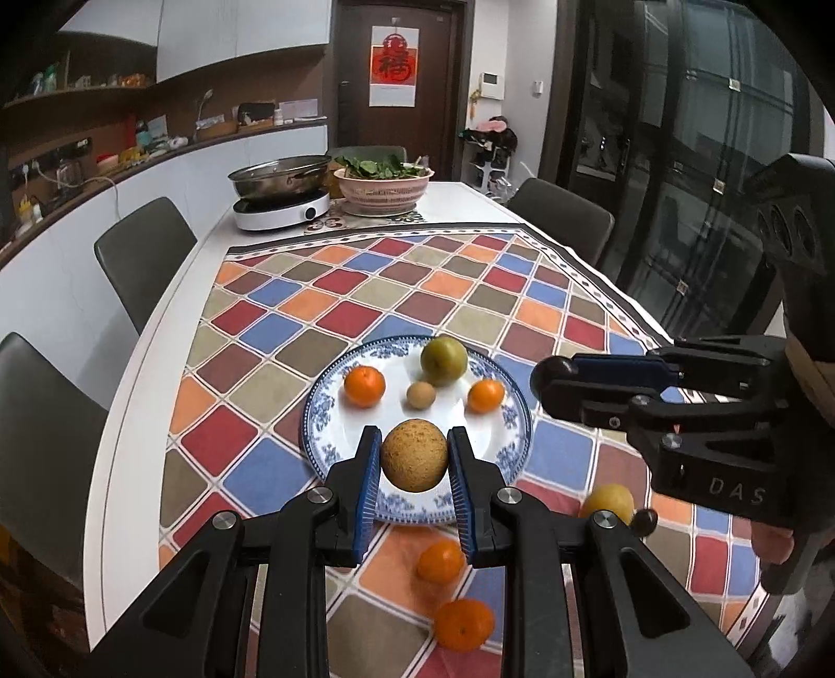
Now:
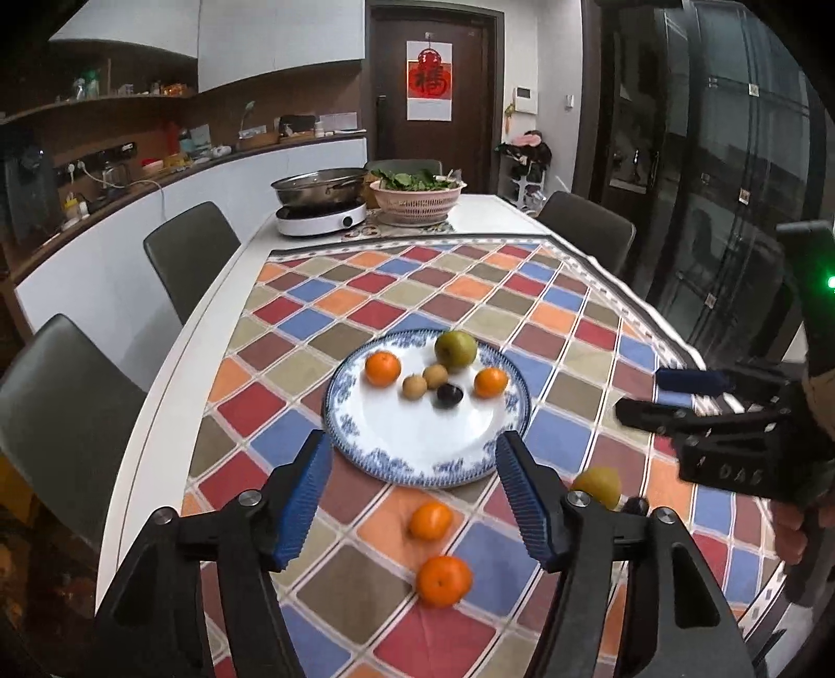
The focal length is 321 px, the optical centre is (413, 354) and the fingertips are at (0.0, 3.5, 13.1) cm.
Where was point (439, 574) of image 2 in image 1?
[461, 618]
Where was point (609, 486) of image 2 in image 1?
[625, 507]
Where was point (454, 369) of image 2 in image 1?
[443, 382]
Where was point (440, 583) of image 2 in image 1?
[463, 628]
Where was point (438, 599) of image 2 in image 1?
[461, 645]
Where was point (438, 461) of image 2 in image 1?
[439, 493]
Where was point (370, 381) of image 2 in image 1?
[352, 402]
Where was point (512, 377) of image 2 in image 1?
[508, 388]
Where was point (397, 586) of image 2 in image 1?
[412, 633]
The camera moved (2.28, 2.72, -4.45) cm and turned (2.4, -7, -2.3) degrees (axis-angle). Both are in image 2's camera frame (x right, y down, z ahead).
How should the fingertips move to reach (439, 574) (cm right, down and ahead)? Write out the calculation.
In image 1: (461, 618)
Lens distortion: too large to triangulate
Estimated depth ≈ 18.1 cm
Right of the camera ≈ 1.7 cm
Down from the camera ≈ 14.9 cm
Offset = (right, down, depth) - fingertips = (1.7, 14.9, 18.1) - (0.0, 3.5, 13.1) = (1.7, 11.4, 5.0) cm
Between the fingers? no
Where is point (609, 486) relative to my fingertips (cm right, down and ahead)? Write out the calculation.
In image 1: (625, 507)
Lens distortion: too large to triangulate
Estimated depth ≈ 21.2 cm
Right of the camera ≈ 16.0 cm
Down from the camera ≈ 10.9 cm
Offset = (right, down, depth) - fingertips = (16.0, 10.9, 21.2) - (0.0, 3.5, 13.1) = (16.0, 7.4, 8.1) cm
Between the fingers? no
